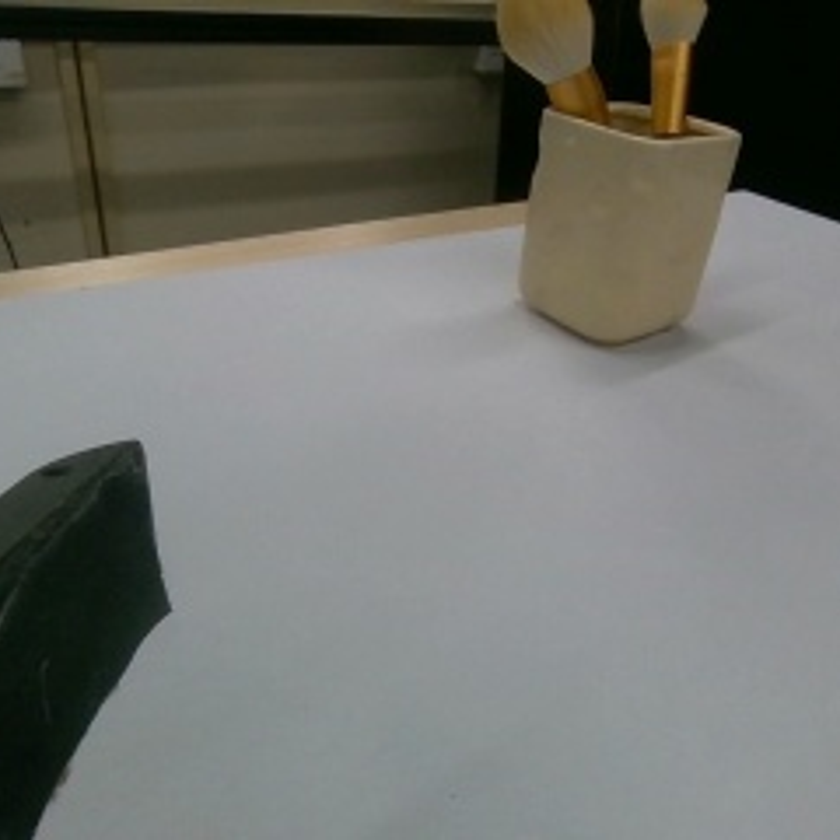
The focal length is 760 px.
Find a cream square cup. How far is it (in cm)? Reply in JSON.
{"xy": [628, 190], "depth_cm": 36.0}
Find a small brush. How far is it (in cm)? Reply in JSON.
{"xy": [547, 43], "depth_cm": 35.9}
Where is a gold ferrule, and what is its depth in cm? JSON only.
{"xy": [673, 54], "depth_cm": 35.2}
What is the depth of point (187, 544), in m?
0.25
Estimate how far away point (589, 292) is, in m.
0.39
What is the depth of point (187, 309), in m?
0.40
